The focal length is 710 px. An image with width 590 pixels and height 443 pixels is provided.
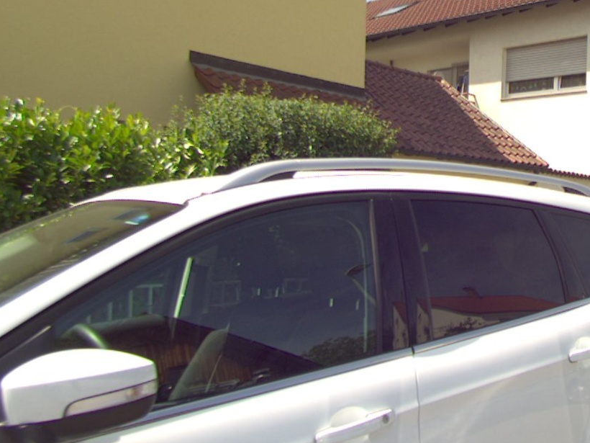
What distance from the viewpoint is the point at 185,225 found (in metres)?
1.77

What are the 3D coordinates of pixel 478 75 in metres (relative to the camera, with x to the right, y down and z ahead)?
(4.85, -3.75, 18.45)

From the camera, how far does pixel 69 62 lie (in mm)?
9687

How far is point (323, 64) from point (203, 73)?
2309 mm

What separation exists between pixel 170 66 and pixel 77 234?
8.86m

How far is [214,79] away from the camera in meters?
10.3

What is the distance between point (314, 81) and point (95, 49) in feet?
11.2

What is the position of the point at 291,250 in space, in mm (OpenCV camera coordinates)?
(-4, 69, 1825)

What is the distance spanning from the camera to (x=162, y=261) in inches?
66.5

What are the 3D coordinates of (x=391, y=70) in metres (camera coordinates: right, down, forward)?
(1.94, -2.92, 14.29)

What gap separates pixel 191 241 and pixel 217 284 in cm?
154

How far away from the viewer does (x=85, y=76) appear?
9805 millimetres

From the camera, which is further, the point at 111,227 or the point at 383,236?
the point at 383,236

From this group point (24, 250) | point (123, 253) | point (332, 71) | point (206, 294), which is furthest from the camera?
point (332, 71)

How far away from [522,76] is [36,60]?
1212cm

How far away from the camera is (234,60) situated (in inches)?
431

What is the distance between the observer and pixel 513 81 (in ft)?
59.7

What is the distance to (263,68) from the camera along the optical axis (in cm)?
1122

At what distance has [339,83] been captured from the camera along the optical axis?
39.4 feet

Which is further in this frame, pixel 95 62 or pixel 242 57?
pixel 242 57

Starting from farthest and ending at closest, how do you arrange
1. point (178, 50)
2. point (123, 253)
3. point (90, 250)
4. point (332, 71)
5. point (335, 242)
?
point (332, 71)
point (178, 50)
point (335, 242)
point (90, 250)
point (123, 253)

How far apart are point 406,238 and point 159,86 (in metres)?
8.80

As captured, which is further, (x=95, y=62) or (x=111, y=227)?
(x=95, y=62)
